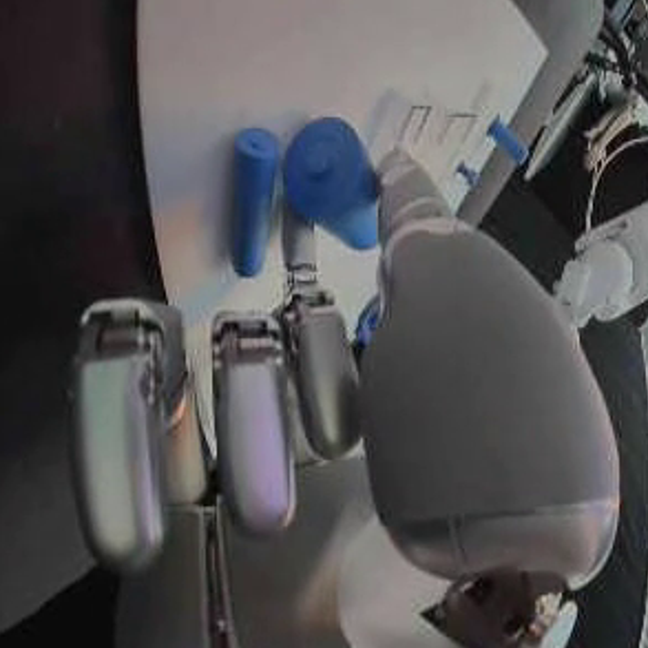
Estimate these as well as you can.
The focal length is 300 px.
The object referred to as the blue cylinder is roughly 47 mm long.
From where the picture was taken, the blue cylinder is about 90 mm away.
